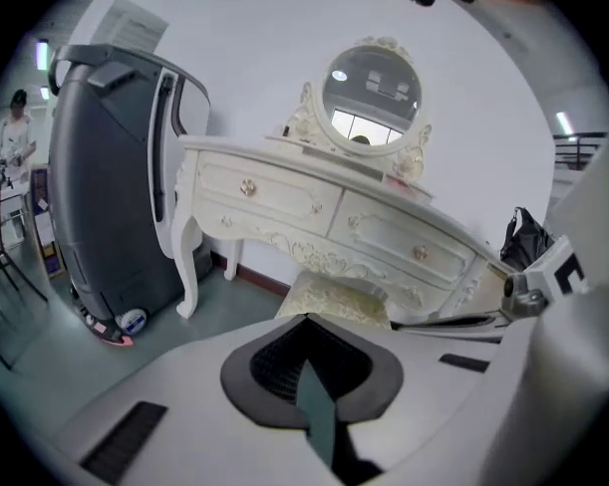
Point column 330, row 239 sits 35 cm from the camera.
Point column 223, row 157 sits 30 cm from the camera.
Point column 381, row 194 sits 28 cm from the camera.
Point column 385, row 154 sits 56 cm from the camera.
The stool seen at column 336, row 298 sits 45 cm from the camera.
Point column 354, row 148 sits 57 cm from the camera.
